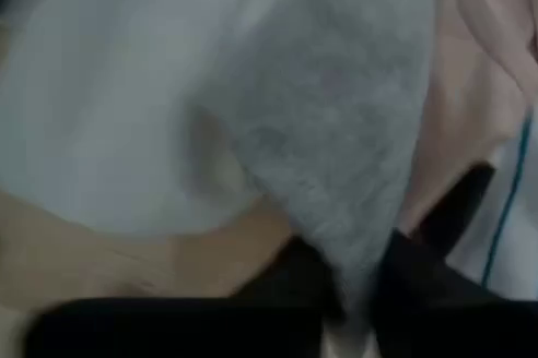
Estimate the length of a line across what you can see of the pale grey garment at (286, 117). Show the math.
Actual size ~ 6.5 cm
Edges: (205, 101), (415, 143)
Apparent size = sqrt((415 - 205)**2 + (143 - 101)**2) = 214 px
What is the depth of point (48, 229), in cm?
15.8
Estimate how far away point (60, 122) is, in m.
0.101
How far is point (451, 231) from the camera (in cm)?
13.8
